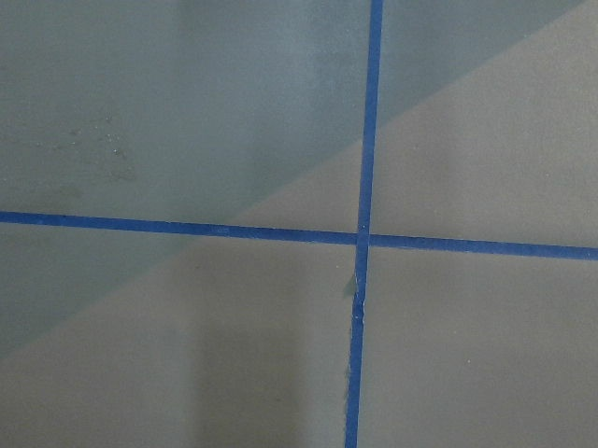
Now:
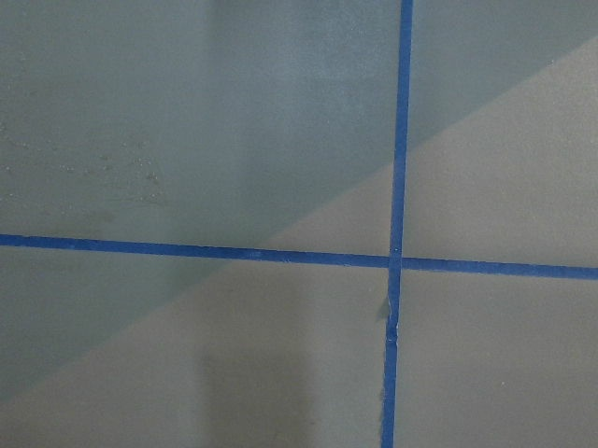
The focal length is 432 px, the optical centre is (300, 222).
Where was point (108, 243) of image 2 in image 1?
[77, 218]
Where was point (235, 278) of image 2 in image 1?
[203, 254]
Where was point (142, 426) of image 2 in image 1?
[109, 400]
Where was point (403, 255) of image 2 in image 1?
[370, 232]
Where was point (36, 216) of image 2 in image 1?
[6, 191]
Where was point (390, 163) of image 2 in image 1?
[359, 140]
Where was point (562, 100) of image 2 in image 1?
[535, 76]
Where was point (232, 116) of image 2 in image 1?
[201, 91]
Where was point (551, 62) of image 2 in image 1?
[524, 37]
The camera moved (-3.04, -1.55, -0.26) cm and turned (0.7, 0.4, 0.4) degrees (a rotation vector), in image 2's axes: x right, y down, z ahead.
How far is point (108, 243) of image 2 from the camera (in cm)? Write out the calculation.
Match in image 1: (77, 218)
Lens distortion: small
With the camera's turn undone = (77, 218) rotated by (-0.7, -0.4, -0.4) degrees = (73, 225)
Parallax in x = 73 - 108 = -35 px
Pixels from centre = 73 - 300 = -227 px
Depth = (focal length * move right - pixels from centre * move ahead) / parallax = (432 * (-3.04) - (-227) * (-0.26)) / (-35) = (-1313.28 - 59.02) / (-35) = -1372.3 / (-35) = 39.2 cm
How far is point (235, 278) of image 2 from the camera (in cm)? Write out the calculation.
Match in image 1: (203, 254)
Lens distortion: small
With the camera's turn undone = (203, 254) rotated by (-0.7, -0.4, -0.4) degrees = (200, 260)
Parallax in x = 200 - 235 = -35 px
Pixels from centre = 200 - 300 = -100 px
Depth = (focal length * move right - pixels from centre * move ahead) / parallax = (432 * (-3.04) - (-100) * (-0.26)) / (-35) = (-1313.28 - 26) / (-35) = -1339.28 / (-35) = 38.3 cm
